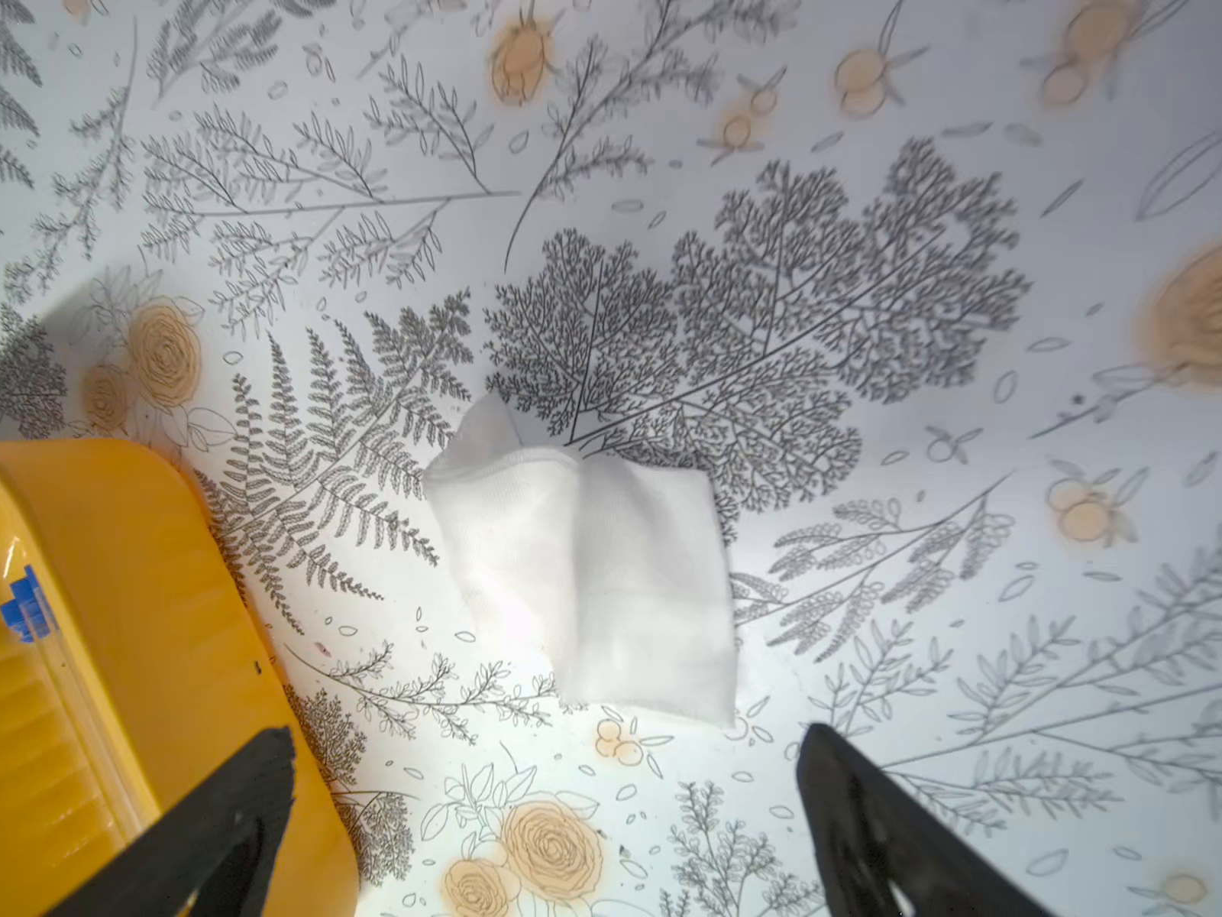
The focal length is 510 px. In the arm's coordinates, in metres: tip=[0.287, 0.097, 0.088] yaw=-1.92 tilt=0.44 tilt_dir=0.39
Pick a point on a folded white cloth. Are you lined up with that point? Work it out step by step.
Folded white cloth: at (583, 579)
Where the gripper would land: (611, 596)
Gap right in the image ≈ -0.010 m
Gap up in the image ≈ 0.004 m
Image right, in the arm's axes = (cos(yaw), sin(yaw)) = (cos(-1.92), sin(-1.92)) = (-0.342, -0.940)
Image up, in the arm's axes = (-sin(yaw), cos(yaw)) = (0.940, -0.342)
Move = gap right × image right + gap up × image up = -0.010 × (-0.342, -0.940) + 0.004 × (0.940, -0.342) = (0.007, 0.008) m
Goal = tip + move = (0.287, 0.097) + (0.007, 0.008) = (0.294, 0.105) m
Distance to move = √(0.007² + 0.008²) = 0.011 m
Lined up (within 0.02 m)? 0.011 < 0.02, so yes
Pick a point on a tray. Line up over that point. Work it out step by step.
Tray: at (132, 556)
Where the gripper would land: (611, 596)
Gap right in the image ≈ -0.154 m
Gap up in the image ≈ 0.009 m
Image right, in the arm's axes = (cos(yaw), sin(yaw)) = (cos(-1.92), sin(-1.92)) = (-0.342, -0.940)
Image up, in the arm's axes = (-sin(yaw), cos(yaw)) = (0.940, -0.342)
Move = gap right × image right + gap up × image up = -0.154 × (-0.342, -0.940) + 0.009 × (0.940, -0.342) = (0.061, 0.142) m
Goal = tip + move = (0.287, 0.097) + (0.061, 0.142) = (0.348, 0.239) m
Distance to move = √(0.061² + 0.142²) = 0.155 m
Lined up before moving (within 0.02 m)? 0.155 ≥ 0.02, so no
